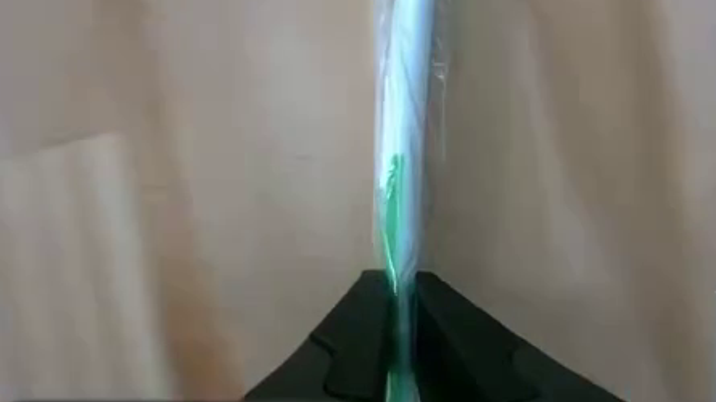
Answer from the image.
### At what distance from the camera does the surface at (177, 198) appear (centimeters)? Leave out the unit.
11.4

### Camera-to-surface at (320, 288) range (centimeters)? Leave out the unit.
11.2

### In the actual world, the surface at (320, 288) is how far from the surface at (26, 332) (centimeters)? Leave out the unit.
6.5

### Depth estimate for the surface at (5, 111), please. Answer in centimeters. Leave out the unit.
11.6

### Compute the depth of the surface at (517, 13) in camera coordinates. Answer in centimeters. Leave out the unit.
11.8

### Checking: how far is the surface at (26, 332) from my camera right now (centimeters)? Leave out the unit.
11.1

